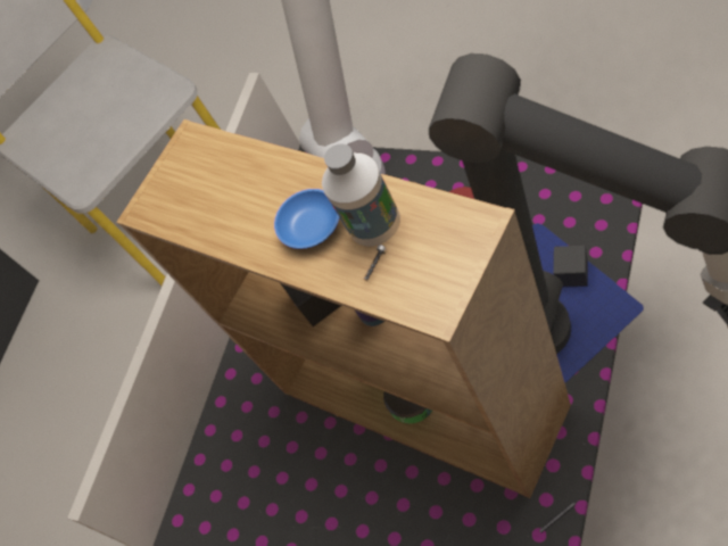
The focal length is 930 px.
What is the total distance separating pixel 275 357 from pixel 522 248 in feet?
2.07

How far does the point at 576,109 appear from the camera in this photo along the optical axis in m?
2.52

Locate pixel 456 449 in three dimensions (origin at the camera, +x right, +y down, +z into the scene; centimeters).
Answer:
(14.9, 28.5, 150.1)

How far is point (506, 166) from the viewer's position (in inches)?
44.04

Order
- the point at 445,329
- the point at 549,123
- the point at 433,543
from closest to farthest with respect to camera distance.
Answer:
the point at 445,329 < the point at 549,123 < the point at 433,543

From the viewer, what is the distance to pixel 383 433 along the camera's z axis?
61.05 inches

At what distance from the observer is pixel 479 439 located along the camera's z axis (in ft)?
4.91

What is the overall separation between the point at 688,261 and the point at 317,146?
3.339ft

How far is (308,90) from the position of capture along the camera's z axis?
1594 millimetres

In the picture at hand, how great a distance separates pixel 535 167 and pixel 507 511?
639mm

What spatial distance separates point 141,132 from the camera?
2.31 metres

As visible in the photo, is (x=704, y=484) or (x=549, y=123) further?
(x=704, y=484)

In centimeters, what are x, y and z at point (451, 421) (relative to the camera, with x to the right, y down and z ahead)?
(14.3, 24.3, 152.7)

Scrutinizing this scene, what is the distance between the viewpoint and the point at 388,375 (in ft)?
4.19

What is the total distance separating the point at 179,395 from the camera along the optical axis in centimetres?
163.4

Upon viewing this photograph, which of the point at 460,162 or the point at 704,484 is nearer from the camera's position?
the point at 460,162

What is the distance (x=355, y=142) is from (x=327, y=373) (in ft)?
1.38
